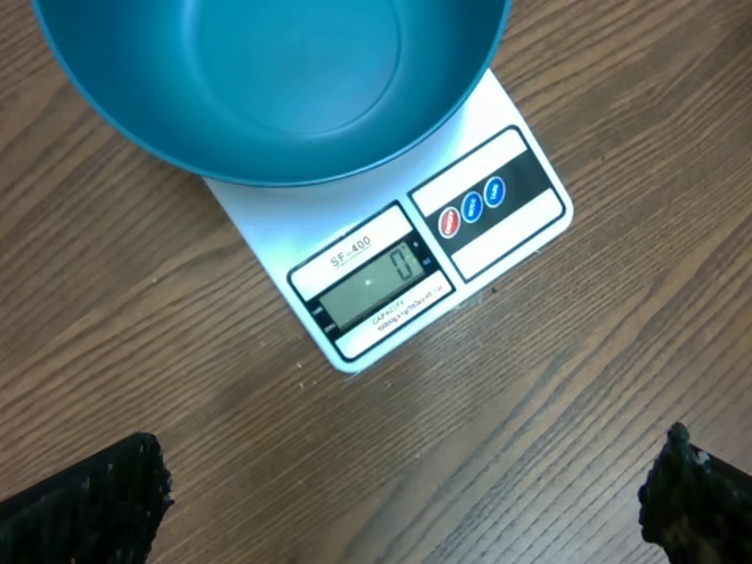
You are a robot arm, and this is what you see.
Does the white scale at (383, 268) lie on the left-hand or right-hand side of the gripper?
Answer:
left
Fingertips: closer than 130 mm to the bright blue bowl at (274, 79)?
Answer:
no
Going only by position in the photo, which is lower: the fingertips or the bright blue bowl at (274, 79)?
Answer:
the fingertips
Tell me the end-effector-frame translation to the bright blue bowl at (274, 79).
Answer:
2.6 in to the left; 2.1 in up; 7.2 in forward
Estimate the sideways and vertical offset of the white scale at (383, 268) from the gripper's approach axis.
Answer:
0.7 in to the left; 1.3 in down
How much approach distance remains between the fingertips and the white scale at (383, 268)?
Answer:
about 6.4 in
